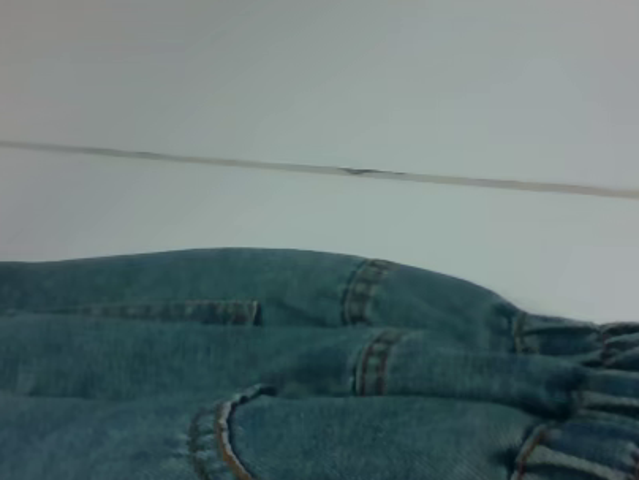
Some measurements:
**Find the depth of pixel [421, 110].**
Roughly 43.9 centimeters from the viewpoint.

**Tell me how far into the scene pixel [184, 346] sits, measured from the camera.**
Looks like 31.3 centimeters.

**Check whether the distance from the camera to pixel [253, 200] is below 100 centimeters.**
yes

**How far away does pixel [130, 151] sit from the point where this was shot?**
Maybe 46.9 centimeters.

